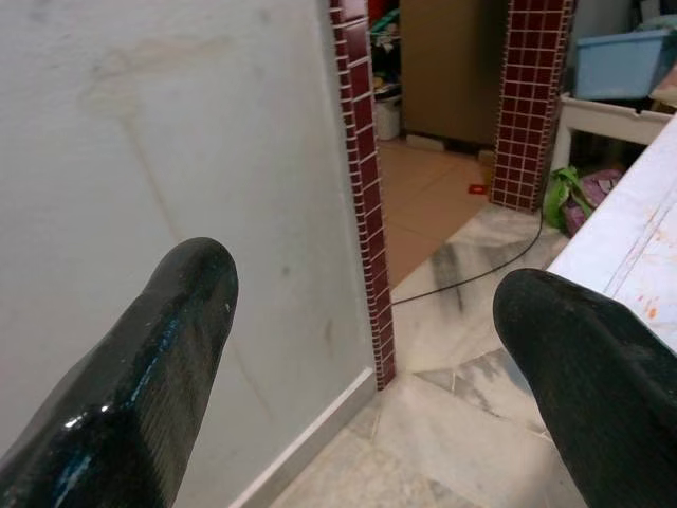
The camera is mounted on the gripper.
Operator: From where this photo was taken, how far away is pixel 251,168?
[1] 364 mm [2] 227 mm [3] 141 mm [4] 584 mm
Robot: [4] 584 mm
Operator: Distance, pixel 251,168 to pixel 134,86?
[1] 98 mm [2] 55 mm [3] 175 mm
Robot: [3] 175 mm
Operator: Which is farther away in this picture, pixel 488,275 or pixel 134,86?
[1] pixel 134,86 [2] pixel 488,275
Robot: [2] pixel 488,275
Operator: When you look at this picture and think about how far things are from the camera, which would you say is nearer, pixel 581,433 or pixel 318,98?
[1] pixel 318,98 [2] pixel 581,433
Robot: [2] pixel 581,433
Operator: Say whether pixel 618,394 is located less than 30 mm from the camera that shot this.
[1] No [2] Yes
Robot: [1] No
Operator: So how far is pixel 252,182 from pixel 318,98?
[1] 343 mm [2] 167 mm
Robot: [2] 167 mm
